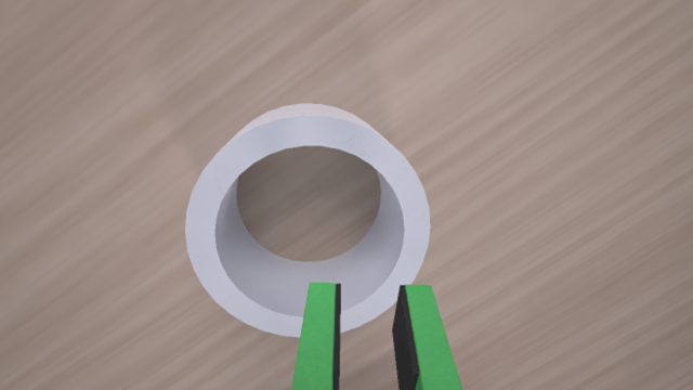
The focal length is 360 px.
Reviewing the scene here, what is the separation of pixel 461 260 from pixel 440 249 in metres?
0.016

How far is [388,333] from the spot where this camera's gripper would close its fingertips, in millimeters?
122

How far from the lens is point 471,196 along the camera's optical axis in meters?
0.201

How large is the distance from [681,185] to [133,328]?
33.0 centimetres

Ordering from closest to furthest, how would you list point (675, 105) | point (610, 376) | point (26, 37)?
1. point (26, 37)
2. point (675, 105)
3. point (610, 376)

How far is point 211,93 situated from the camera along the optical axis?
16.8cm

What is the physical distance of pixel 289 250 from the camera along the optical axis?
0.199 metres

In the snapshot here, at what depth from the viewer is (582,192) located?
208 millimetres

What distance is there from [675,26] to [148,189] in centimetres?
27.7

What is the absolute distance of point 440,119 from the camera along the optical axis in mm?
185

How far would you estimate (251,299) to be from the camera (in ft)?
0.499

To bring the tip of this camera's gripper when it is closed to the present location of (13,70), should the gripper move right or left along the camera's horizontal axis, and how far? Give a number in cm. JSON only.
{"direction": "left", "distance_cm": 15.1}

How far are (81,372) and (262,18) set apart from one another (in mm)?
221

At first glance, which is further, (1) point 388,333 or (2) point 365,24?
(1) point 388,333

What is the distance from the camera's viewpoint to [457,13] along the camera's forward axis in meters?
0.169

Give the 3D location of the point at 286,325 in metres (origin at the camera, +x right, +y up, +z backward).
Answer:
(-0.026, -0.057, -0.158)

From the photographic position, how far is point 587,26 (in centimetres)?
17.8

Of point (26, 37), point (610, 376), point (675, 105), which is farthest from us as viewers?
point (610, 376)

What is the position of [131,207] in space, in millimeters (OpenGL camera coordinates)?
(-108, -6, -182)

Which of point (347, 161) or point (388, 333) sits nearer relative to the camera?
point (347, 161)

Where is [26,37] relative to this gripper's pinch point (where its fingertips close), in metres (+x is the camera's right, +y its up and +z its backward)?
(-0.143, 0.103, -0.037)

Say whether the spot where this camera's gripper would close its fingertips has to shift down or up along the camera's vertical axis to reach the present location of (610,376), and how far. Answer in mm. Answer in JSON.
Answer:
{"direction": "down", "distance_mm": 95}

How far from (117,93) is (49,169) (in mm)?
51

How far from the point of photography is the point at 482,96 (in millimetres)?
183

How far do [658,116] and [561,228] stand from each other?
0.078 m

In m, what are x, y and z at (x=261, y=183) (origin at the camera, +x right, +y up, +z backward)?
(-0.044, 0.006, -0.185)
